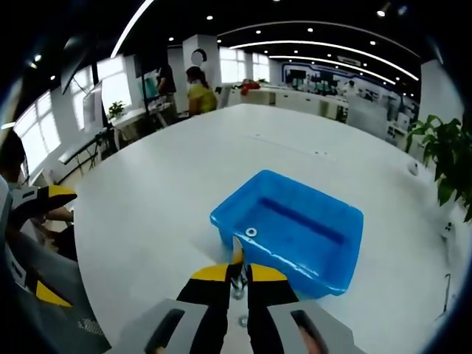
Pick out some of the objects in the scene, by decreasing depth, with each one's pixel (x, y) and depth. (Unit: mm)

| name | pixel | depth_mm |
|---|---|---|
| green potted plant | [116, 110] | 1895 |
| blue plastic bin | [313, 237] | 198 |

